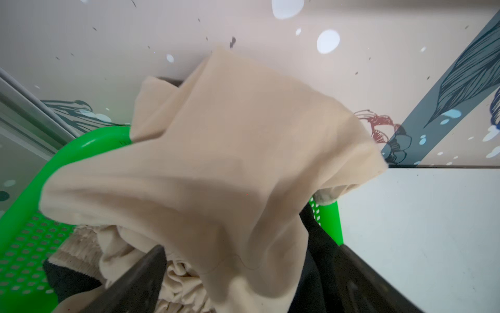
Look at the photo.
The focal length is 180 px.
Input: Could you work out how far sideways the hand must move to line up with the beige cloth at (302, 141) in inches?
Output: It's 1.6 inches to the right.
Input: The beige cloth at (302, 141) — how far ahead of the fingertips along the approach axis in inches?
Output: 2.2 inches or so.
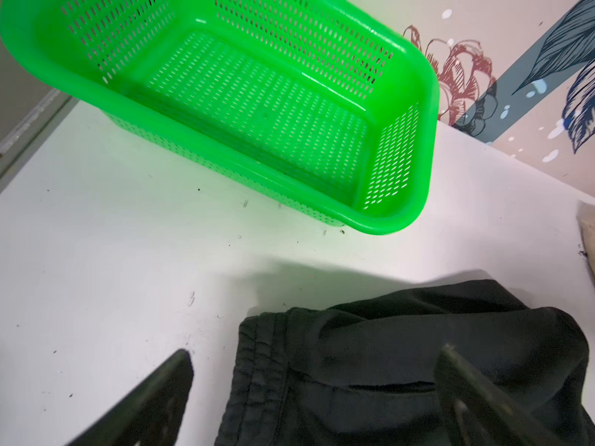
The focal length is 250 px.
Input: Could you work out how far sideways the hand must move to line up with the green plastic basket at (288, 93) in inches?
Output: It's 1.2 inches to the left.
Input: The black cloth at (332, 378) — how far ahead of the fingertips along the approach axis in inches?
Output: 2.2 inches or so.
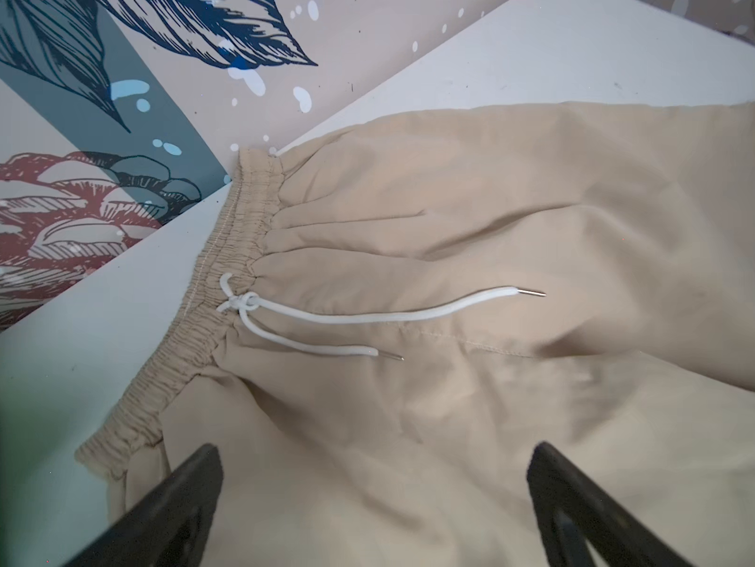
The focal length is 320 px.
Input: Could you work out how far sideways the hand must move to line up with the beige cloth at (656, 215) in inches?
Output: It's 9.5 inches to the right.
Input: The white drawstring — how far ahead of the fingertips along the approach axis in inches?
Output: 7.2 inches or so.
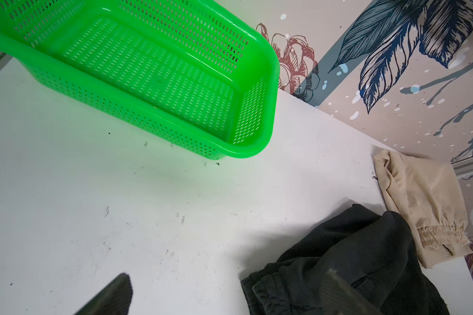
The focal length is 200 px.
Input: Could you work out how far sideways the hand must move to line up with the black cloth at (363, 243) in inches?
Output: It's 9.7 inches to the right.
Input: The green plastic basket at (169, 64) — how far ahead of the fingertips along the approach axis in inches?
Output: 14.4 inches or so.
